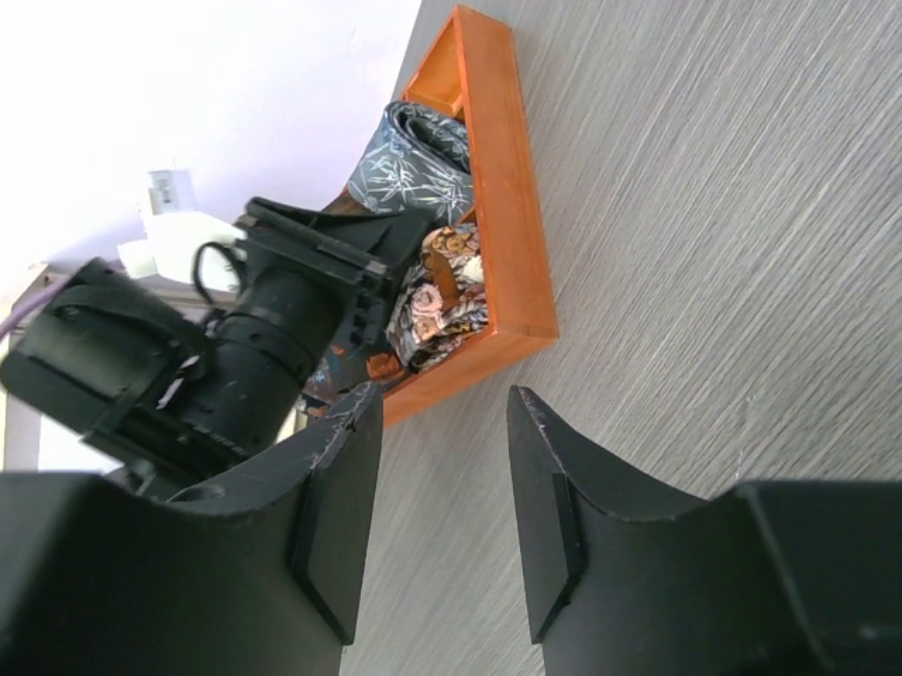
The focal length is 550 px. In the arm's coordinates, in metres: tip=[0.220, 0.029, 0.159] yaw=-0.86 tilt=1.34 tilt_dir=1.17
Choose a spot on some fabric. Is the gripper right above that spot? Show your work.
Fabric: pixel (415, 162)
Going straight down, the gripper lands at: (778, 418)
Error right in the image: about -0.175 m
Error up in the image: about 0.171 m
Image right, in the arm's axes = (cos(yaw), sin(yaw)) = (cos(-0.86), sin(-0.86)) = (0.652, -0.758)
Image up, in the arm's axes = (-sin(yaw), cos(yaw)) = (0.758, 0.652)
Move = error right * image right + error up * image up = -0.175 * (0.652, -0.758) + 0.171 * (0.758, 0.652) = (0.016, 0.244) m
Goal = tip + move = (0.220, 0.029) + (0.016, 0.244) = (0.236, 0.273) m
Distance to move = sqrt(0.016^2 + 0.244^2) = 0.245 m
Lined up (within 0.02 m)? 0.245 >= 0.02, so no
